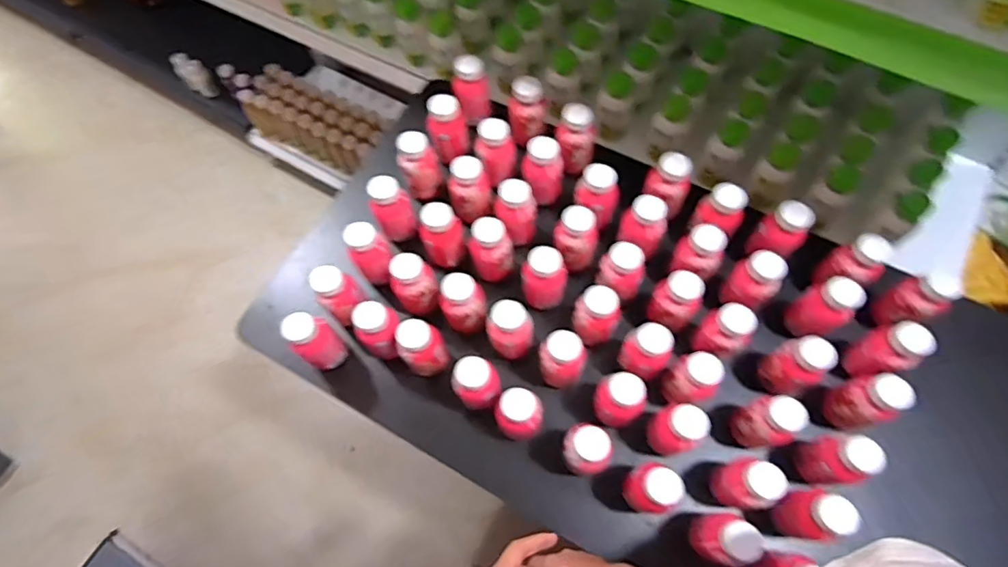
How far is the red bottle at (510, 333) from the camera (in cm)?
74.3
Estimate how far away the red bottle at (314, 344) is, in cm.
74.9
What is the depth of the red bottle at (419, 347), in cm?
74.1
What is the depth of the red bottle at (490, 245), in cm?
78.4
